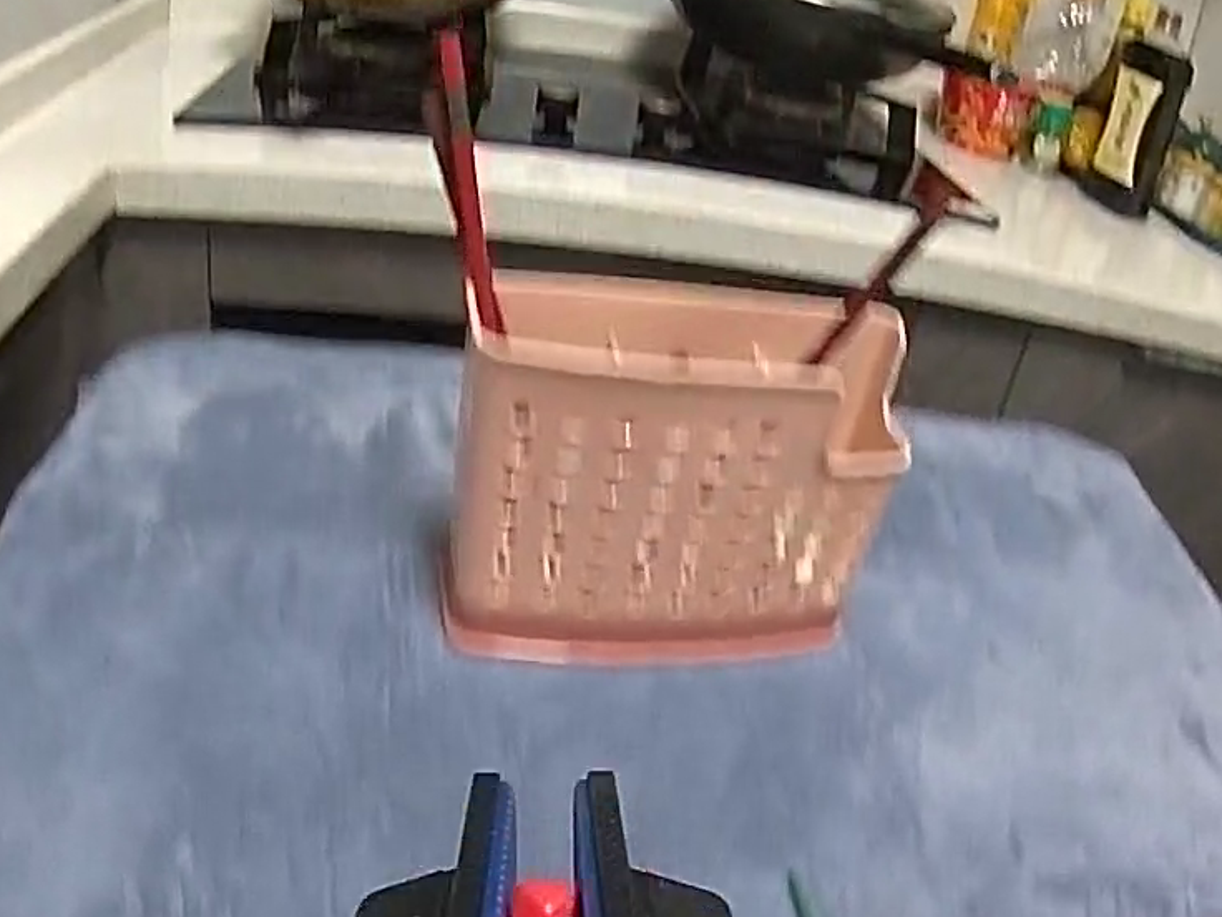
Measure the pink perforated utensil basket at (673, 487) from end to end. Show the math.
True size ≈ 16.2 cm
Opposite edges: (664, 661), (697, 287)
Size in pixels = √((697 − 664)² + (661 − 287)²) = 375 px
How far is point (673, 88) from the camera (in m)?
1.09
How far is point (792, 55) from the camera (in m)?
0.91
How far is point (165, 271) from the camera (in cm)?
77.5
